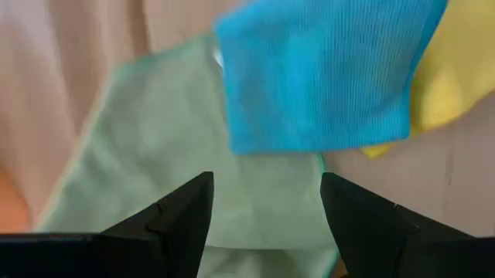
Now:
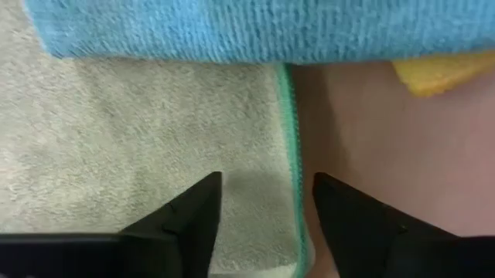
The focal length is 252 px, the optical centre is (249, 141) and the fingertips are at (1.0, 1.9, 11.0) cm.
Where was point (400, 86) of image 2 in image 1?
[364, 158]
